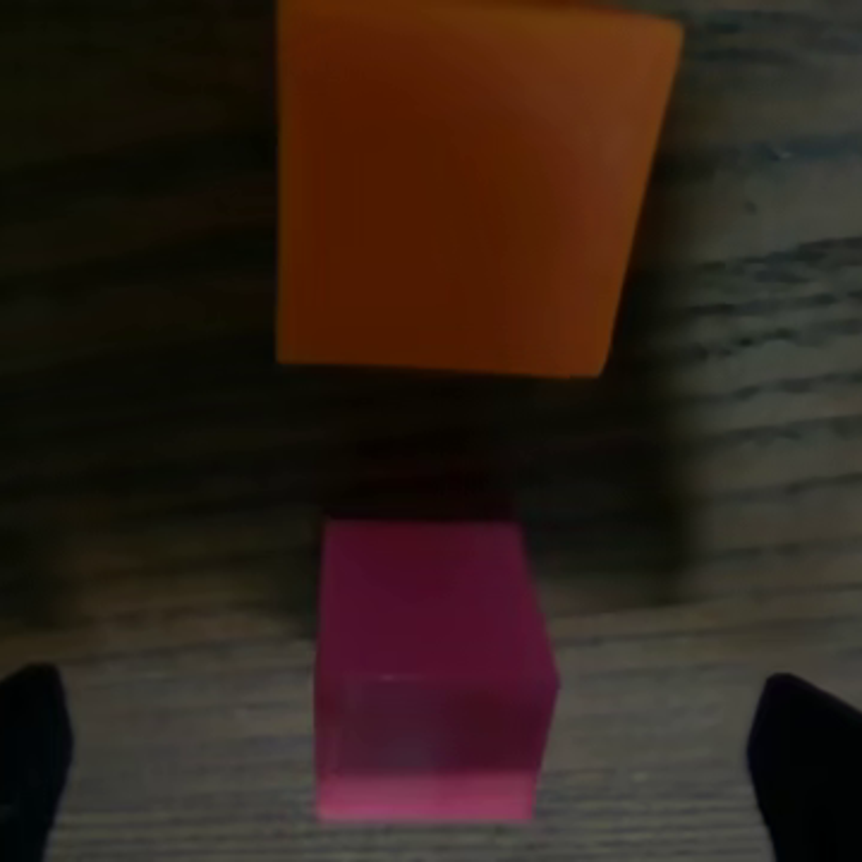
the on-screen vertical direction for getting the pink cube at (434, 671) to the orange cube at (472, 185) is up
Distance to the camera of the orange cube at (472, 185), compared with the pink cube at (434, 671): closer.
